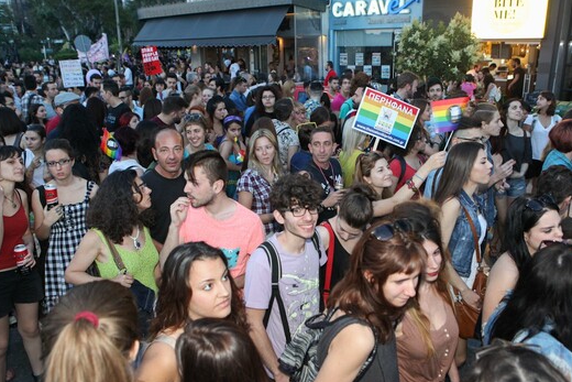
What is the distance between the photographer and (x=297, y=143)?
5.71m

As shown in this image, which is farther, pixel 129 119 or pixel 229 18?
pixel 229 18

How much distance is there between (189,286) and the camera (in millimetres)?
2164

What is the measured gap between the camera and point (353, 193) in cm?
295

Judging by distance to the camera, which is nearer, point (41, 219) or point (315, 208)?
point (315, 208)

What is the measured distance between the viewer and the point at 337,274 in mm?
2990

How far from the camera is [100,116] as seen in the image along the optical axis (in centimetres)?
755

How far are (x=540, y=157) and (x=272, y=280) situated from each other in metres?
5.46

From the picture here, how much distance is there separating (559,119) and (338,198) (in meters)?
4.71

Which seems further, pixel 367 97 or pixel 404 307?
pixel 367 97

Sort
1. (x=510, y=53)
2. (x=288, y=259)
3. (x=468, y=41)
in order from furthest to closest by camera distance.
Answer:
(x=510, y=53)
(x=468, y=41)
(x=288, y=259)

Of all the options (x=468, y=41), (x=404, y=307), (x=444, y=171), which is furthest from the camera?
(x=468, y=41)

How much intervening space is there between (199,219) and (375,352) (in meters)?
1.72

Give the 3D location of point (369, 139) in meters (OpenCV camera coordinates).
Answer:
(0.97, -0.61, 4.97)

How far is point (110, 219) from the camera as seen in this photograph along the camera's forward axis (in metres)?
2.92

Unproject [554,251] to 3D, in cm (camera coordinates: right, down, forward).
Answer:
(133, 30, 209)

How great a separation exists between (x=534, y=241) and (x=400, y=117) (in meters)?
2.05

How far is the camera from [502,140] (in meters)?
5.66

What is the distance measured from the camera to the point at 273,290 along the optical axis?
8.41 feet

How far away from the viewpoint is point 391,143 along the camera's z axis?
15.7 feet

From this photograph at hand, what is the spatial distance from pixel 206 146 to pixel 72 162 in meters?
1.83

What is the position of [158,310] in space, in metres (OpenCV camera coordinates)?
(-0.66, 0.62, 2.25)

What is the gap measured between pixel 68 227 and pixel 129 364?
2.17m
